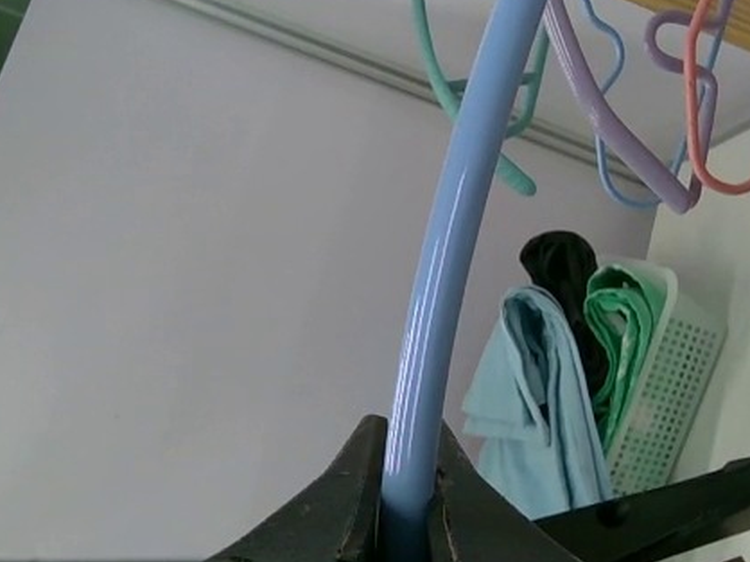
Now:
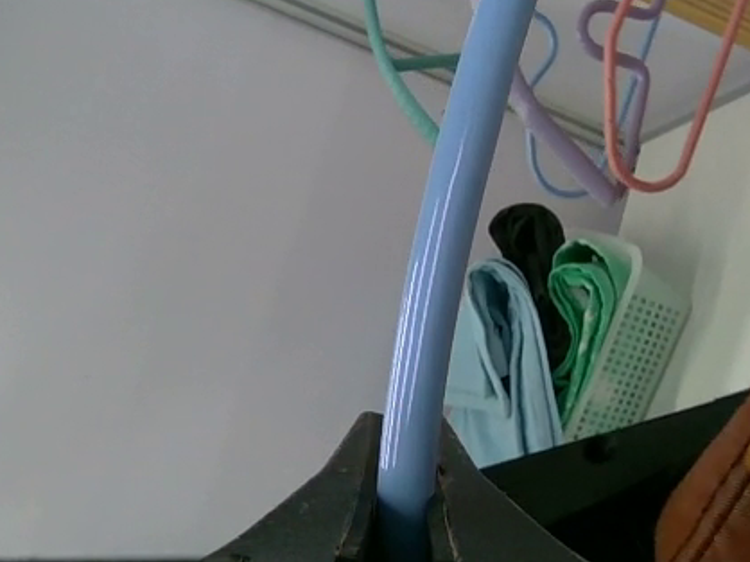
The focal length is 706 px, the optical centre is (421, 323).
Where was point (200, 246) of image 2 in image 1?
[229, 284]
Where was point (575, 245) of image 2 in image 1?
[608, 270]
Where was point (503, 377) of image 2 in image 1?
[541, 405]
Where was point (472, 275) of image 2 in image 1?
[507, 303]
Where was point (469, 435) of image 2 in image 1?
[504, 464]
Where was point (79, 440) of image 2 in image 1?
[112, 481]
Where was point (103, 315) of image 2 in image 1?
[134, 354]
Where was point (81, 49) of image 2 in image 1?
[112, 94]
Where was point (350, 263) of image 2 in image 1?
[379, 296]
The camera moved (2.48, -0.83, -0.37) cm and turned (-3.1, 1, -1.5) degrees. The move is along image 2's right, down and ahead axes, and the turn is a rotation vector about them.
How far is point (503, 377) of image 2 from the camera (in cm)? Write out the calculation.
Match in image 1: (541, 405)
Lens distortion: small
Without the rotation = (541, 405) rotated by (3.1, -1, 1.5) degrees = (526, 369)
Shift in x = 526 - 503 = 23 px
Pixels from centre = 526 - 421 = 105 px
Depth = (focal length × move right - pixels from centre × move ahead) / shift = (706 × 2.48 - 105 × (-0.37)) / 23 = (1750.88 - (-38.85)) / 23 = 1789.73 / 23 = 77.8 cm
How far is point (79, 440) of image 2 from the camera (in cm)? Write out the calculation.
Match in image 1: (112, 481)
Lens distortion: small
Without the rotation = (112, 481) rotated by (3.1, -1, 1.5) degrees = (97, 434)
Shift in x = 97 - 79 = 18 px
Pixels from centre = 97 - 421 = -324 px
Depth = (focal length × move right - pixels from centre × move ahead) / shift = (706 × 2.48 - (-324) × (-0.37)) / 18 = (1750.88 - 119.88) / 18 = 1631 / 18 = 90.6 cm
